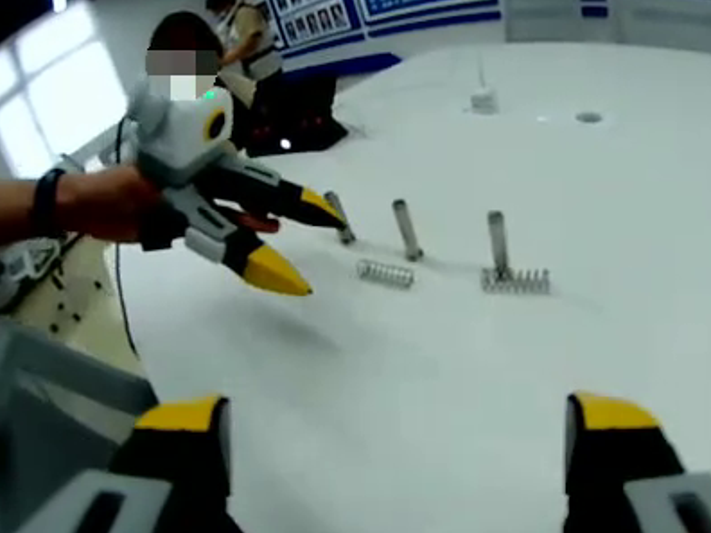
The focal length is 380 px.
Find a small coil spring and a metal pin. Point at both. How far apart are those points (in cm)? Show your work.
Small coil spring: pixel (519, 280), depth ≈ 27.6 cm
Metal pin: pixel (415, 253), depth ≈ 33.1 cm
Offset across the image ≈ 8.0 cm
Depth offset = 33.1 - 27.6 = 5.5 cm
Straight-line distance = √(offset across the image² + depth offset²) = √(8.0² + 5.5²) = 9.7 cm
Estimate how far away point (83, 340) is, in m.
1.672
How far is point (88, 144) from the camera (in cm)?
303.5
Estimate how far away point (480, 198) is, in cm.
38.7
